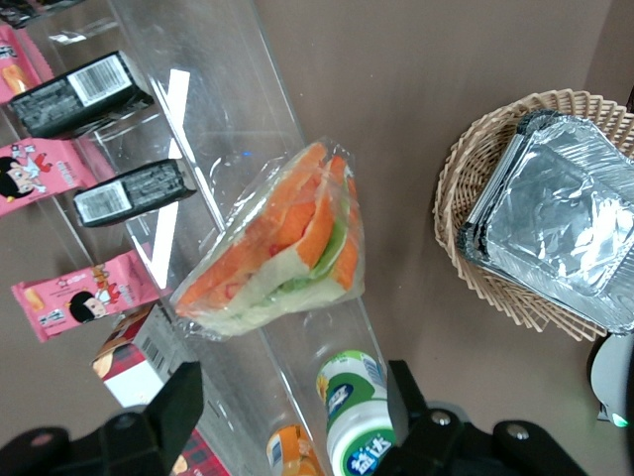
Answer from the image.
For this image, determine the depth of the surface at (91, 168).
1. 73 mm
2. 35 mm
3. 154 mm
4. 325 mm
4
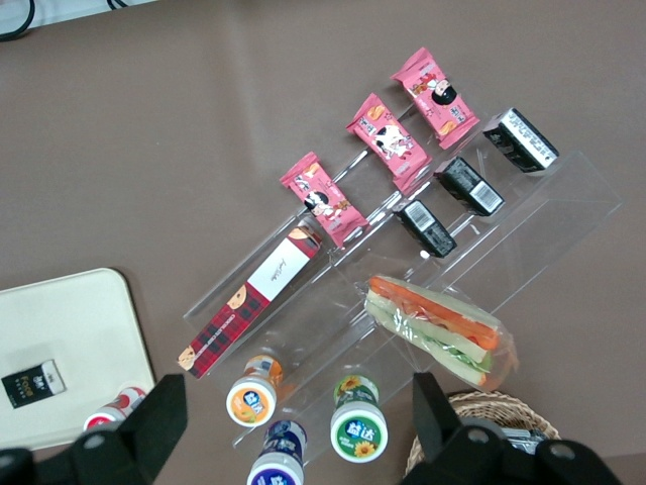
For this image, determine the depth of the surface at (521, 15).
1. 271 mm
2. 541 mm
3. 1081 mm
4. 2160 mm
2
